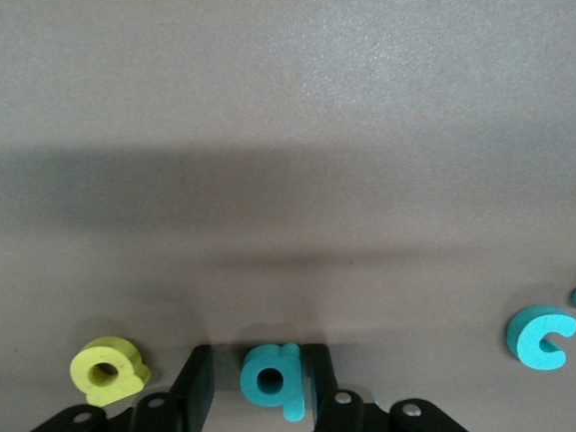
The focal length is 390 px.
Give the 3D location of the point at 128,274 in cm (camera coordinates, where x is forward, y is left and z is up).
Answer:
(14.4, 6.0, -2.2)

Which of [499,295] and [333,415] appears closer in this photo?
[333,415]

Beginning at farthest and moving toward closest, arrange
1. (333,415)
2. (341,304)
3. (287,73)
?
(341,304) > (287,73) > (333,415)

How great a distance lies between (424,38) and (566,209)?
0.08 meters

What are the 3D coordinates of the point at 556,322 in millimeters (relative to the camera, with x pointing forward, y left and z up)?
(146, -102, -41)

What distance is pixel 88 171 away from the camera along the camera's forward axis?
134 millimetres

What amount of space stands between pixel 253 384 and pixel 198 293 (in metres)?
0.04

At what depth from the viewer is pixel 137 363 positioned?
0.15 meters

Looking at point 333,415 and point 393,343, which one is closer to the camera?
point 333,415

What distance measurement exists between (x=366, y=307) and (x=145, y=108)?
109mm

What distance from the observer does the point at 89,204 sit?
13.7 cm

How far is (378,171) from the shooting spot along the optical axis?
137 mm

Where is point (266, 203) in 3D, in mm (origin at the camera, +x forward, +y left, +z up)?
(139, 8, 5)

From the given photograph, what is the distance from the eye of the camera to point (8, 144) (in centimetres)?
13.1

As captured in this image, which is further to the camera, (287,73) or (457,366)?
(457,366)

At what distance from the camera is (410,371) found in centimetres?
15.8

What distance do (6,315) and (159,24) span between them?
0.12 m

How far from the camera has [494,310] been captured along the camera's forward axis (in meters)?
0.15

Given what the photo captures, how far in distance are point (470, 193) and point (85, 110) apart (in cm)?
13.7

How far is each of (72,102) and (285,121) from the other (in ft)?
0.23

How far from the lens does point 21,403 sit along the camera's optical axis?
0.16 meters

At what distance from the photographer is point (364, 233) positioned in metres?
0.14

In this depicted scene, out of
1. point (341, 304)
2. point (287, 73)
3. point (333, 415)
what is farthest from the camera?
point (341, 304)
